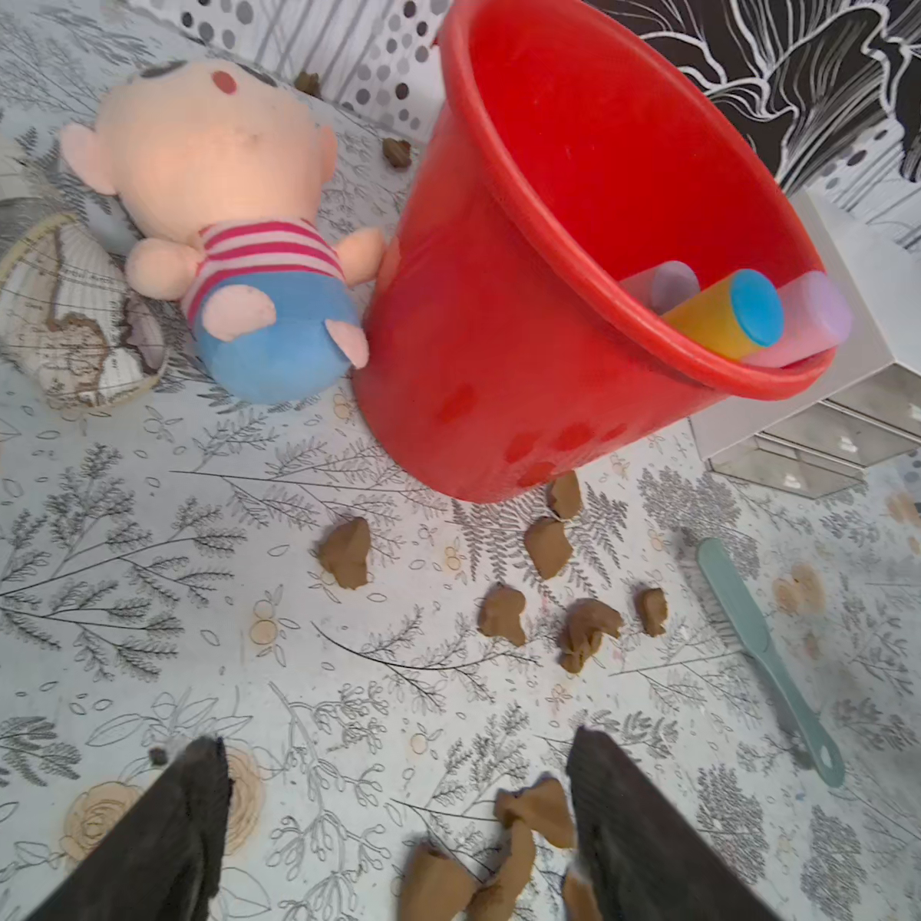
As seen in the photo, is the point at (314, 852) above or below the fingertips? Below
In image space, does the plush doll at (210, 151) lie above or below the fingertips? Above
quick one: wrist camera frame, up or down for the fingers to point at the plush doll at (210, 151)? Up
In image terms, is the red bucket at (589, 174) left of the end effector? No
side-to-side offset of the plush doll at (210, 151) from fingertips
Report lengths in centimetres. Left: 8.2 centimeters
